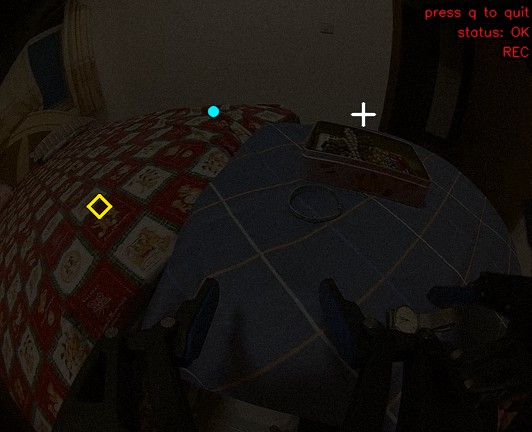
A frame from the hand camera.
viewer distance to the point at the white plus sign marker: 118 cm
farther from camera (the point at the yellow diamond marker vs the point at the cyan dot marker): the point at the cyan dot marker
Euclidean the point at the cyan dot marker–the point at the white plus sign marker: 118 cm
